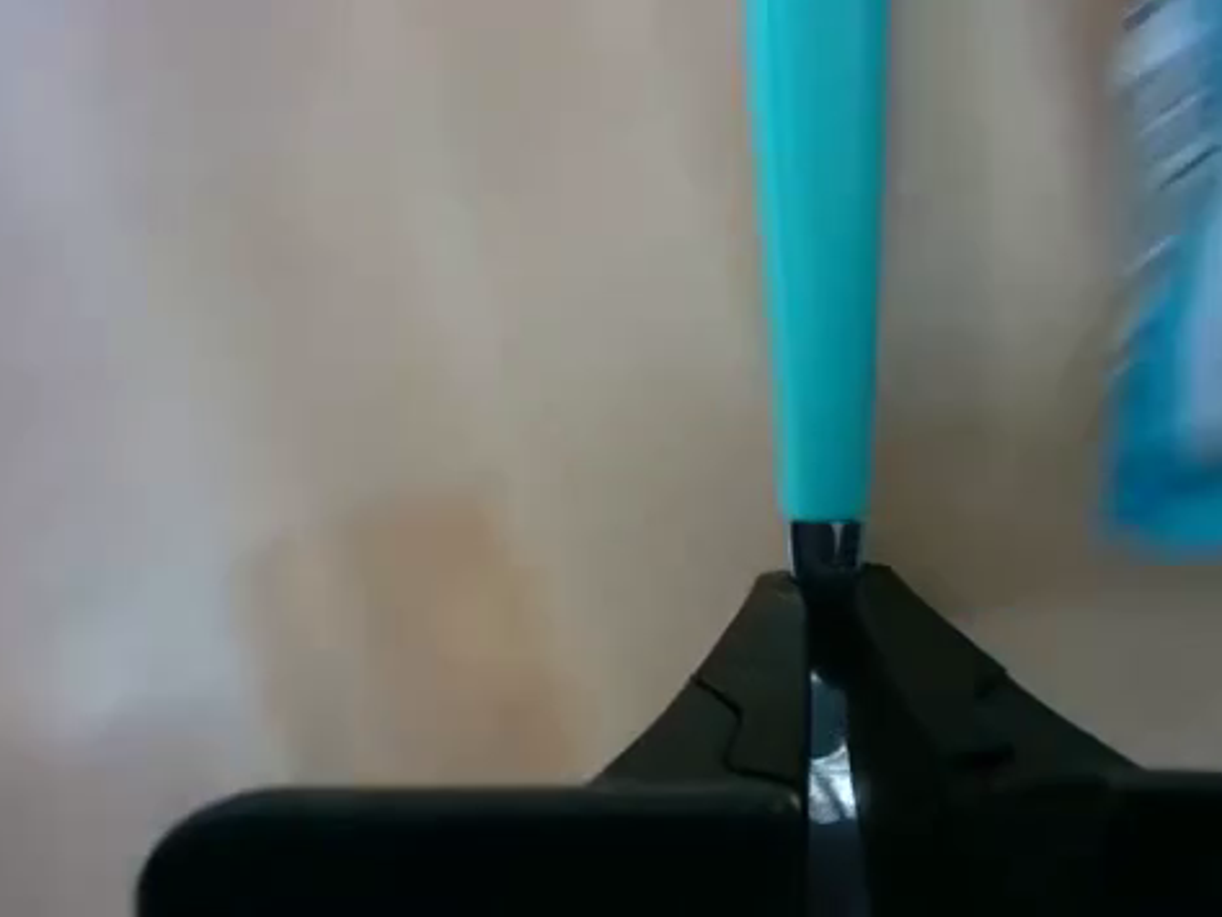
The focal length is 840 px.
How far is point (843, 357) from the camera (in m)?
0.10
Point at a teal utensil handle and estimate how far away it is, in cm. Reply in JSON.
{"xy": [825, 275], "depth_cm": 9.7}
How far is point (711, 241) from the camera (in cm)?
11.2
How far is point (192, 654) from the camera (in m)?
0.12
